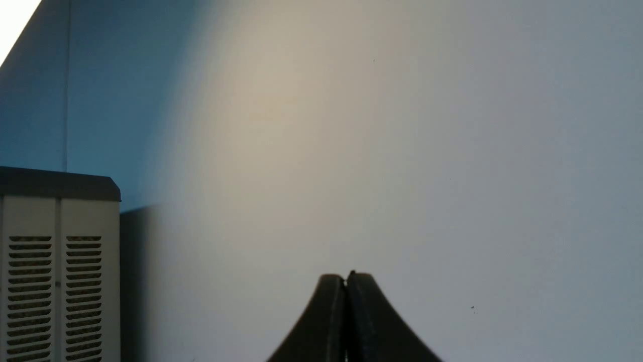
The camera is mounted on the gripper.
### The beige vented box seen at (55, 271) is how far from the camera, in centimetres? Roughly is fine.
Approximately 101 centimetres.

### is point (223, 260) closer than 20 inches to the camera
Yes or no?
no

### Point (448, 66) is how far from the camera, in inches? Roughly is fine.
The depth is 26 inches.

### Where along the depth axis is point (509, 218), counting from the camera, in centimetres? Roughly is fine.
Approximately 60 centimetres.

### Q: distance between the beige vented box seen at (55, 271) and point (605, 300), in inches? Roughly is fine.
Looks like 41 inches.

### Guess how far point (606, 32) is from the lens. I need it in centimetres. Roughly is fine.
Roughly 54 centimetres.

